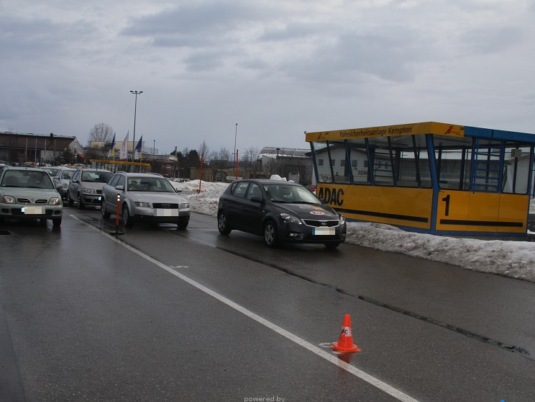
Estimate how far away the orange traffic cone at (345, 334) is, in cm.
532.4
